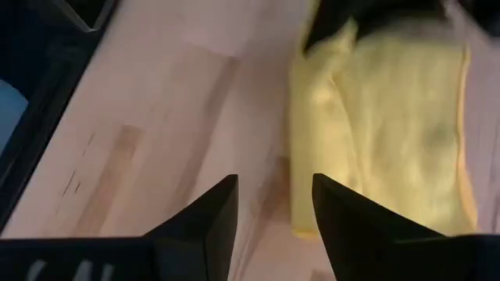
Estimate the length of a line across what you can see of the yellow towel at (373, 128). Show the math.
Physical size ≈ 12.0 cm
Edge pixels: (290, 129), (461, 127)
Size in the image = √((461 - 290)² + (129 - 127)²) = 171 px
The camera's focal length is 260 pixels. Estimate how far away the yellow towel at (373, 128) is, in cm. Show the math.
Distance = focal length × physical size / size in the image = 260 × 12.0 / 171 = 18.2 cm
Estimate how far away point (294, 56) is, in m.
0.184
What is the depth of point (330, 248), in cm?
8.7
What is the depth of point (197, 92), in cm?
17.2
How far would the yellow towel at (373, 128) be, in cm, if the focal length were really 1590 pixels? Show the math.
Distance = focal length × physical size / size in the image = 1590 × 12.0 / 171 = 111.6 cm
